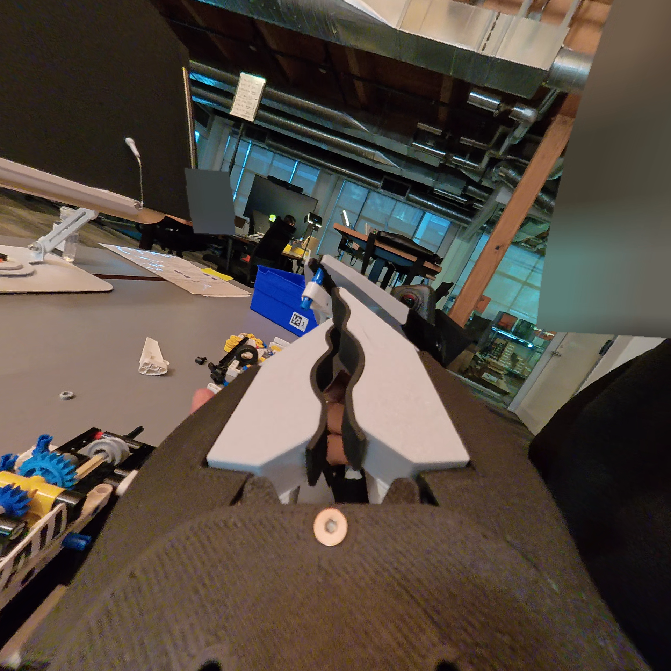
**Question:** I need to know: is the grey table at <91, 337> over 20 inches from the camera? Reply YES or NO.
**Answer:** NO

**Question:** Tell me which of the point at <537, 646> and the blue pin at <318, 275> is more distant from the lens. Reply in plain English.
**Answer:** The blue pin at <318, 275>, it's more distant.

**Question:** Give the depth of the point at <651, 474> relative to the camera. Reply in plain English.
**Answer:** Around 7.4 inches.

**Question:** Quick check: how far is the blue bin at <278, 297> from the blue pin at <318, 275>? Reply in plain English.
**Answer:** 19.4 inches or so.

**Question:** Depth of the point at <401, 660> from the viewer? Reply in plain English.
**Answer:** Looks like 1.5 inches.

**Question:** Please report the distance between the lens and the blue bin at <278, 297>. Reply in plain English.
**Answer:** Approximately 24.4 inches.

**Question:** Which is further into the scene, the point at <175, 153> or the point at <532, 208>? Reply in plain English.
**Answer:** Looks like the point at <532, 208>.

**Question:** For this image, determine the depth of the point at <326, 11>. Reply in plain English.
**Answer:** The point at <326, 11> sits about 88.8 inches away.

